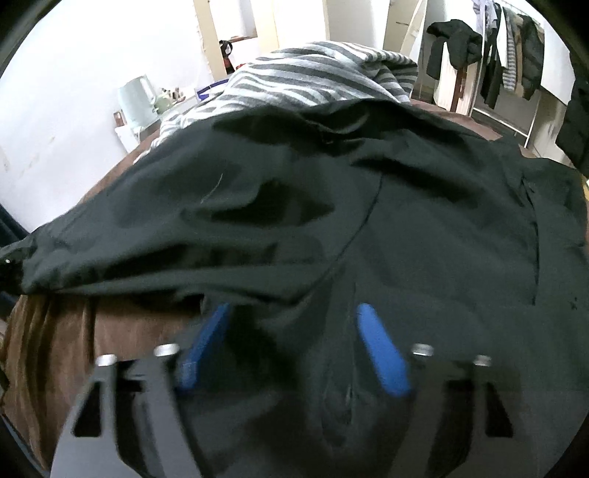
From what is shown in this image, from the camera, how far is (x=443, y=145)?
0.17 metres

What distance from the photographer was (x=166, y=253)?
14.8cm

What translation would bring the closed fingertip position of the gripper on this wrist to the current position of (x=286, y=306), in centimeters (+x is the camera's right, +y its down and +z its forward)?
(-0.5, 0.3, 1.0)

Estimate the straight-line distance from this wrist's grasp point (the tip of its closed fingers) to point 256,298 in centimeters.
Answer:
2.7

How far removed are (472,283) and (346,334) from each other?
103 millimetres

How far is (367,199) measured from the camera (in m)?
0.18

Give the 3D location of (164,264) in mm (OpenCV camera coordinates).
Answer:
(-96, 15, 150)

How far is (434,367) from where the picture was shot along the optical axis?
61 millimetres

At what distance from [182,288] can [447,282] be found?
185 mm

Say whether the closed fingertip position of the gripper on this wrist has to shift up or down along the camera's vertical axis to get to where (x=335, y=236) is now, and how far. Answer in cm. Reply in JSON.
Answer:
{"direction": "up", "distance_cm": 4.2}

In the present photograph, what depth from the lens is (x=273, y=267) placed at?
0.15 meters

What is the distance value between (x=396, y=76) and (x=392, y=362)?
320 millimetres

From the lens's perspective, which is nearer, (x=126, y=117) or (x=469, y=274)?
(x=469, y=274)

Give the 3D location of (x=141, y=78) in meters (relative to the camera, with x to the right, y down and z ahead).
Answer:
(-0.695, -0.761, 0.643)

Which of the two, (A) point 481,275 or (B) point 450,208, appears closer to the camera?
(A) point 481,275

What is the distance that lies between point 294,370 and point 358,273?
7.6cm

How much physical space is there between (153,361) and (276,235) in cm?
12.1

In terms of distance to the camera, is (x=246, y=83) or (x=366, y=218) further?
(x=246, y=83)

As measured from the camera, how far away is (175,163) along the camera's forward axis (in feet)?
0.52

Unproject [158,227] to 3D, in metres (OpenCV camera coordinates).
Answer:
(-0.101, -0.013, 0.149)

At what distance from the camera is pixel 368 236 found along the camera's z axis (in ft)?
0.54

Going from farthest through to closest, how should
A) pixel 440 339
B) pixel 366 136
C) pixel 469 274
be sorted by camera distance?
1. pixel 366 136
2. pixel 469 274
3. pixel 440 339

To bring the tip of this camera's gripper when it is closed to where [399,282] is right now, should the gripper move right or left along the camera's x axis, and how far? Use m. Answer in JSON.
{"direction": "right", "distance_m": 0.071}

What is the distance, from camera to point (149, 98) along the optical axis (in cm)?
74.9

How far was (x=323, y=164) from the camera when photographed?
0.20 metres

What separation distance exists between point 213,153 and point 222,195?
0.04 m

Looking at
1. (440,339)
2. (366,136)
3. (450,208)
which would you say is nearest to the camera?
(440,339)
